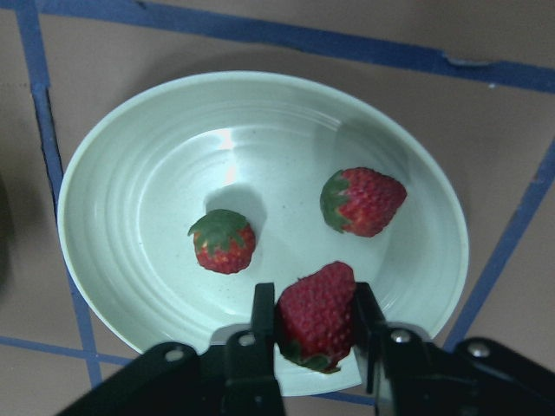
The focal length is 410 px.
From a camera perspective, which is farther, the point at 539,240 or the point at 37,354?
the point at 37,354

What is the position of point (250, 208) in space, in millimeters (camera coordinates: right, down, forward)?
(-17, 1, 206)

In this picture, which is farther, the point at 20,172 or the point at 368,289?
the point at 20,172

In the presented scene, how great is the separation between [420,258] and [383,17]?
0.11 meters

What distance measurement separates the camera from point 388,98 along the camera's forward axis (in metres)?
0.17

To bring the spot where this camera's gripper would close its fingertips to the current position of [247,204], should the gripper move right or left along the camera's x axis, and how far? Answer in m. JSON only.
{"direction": "left", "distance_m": 0.030}

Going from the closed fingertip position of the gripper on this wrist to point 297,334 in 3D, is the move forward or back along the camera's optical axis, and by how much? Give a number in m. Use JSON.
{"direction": "back", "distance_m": 0.026}

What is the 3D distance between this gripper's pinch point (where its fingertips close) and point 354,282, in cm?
2.2

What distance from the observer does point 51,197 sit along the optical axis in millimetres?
220

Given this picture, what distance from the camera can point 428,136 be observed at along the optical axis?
0.601ft

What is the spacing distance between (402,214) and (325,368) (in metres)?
0.09

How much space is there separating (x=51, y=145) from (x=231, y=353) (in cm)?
15.7

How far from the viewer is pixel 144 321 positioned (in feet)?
0.79

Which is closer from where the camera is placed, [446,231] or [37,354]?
[446,231]

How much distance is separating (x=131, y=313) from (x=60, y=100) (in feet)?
0.40

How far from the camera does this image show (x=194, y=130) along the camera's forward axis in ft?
0.59

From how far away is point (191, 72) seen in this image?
176mm

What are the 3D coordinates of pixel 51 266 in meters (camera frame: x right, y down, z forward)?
(-0.143, 0.036, 0.248)

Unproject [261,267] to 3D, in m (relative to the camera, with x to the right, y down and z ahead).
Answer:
(-0.013, 0.034, 0.227)

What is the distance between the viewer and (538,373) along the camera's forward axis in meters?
0.10

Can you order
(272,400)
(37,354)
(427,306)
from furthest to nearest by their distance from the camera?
(37,354) > (427,306) > (272,400)

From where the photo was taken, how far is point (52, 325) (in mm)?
279

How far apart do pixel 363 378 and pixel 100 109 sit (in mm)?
161

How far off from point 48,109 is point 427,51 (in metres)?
0.17

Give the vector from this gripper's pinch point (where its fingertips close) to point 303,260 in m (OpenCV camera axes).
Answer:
(-0.001, -0.009, 0.062)

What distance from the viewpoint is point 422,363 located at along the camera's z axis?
0.10 meters

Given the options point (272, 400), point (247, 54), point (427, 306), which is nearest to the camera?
point (272, 400)
